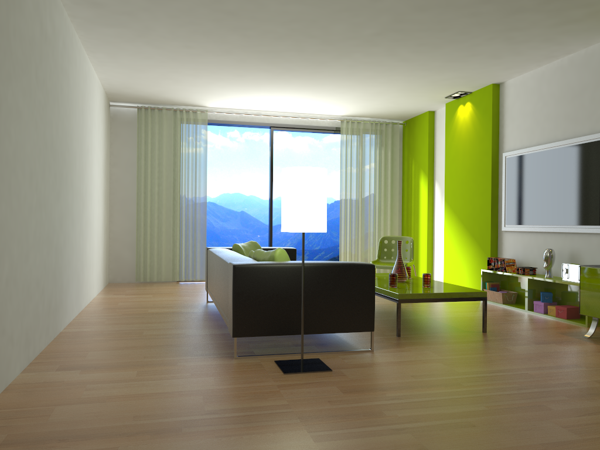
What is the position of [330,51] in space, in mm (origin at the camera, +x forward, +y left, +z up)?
(5220, -303, 1745)

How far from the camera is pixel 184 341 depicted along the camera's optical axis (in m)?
3.93

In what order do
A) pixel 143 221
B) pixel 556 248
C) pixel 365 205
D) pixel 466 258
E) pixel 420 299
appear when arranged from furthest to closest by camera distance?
pixel 365 205 → pixel 143 221 → pixel 466 258 → pixel 556 248 → pixel 420 299

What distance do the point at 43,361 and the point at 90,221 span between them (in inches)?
106

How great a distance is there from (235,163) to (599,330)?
36.1 ft

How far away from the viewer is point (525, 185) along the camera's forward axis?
5.83 m

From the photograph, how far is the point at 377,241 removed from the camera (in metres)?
8.50

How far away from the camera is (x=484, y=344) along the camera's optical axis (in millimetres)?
3942

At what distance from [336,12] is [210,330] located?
2827 mm

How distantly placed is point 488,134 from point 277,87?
2697mm

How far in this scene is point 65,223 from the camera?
4385 millimetres

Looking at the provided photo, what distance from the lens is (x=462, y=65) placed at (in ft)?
18.5

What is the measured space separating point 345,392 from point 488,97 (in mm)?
4871

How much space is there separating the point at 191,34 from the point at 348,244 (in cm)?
451

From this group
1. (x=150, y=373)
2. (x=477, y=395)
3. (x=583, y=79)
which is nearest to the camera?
(x=477, y=395)

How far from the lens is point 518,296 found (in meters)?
5.93

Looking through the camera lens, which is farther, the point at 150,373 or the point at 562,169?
the point at 562,169

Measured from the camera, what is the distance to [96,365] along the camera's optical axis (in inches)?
128

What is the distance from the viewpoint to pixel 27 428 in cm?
225

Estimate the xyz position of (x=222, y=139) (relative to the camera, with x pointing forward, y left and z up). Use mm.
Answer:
(14166, 2101, 2324)

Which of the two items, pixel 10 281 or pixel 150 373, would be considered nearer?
pixel 10 281

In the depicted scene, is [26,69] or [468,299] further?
[468,299]

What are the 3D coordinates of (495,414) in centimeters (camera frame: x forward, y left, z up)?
(247, -93, -90)
